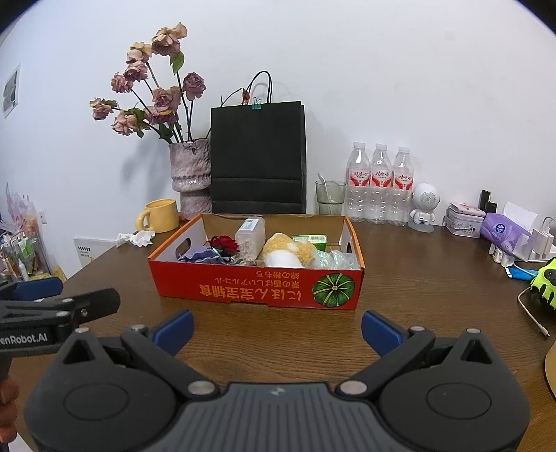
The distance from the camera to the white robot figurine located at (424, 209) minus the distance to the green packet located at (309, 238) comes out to 15 cm.
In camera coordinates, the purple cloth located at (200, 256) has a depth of 43 cm.
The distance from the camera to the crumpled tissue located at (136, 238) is 60 cm.
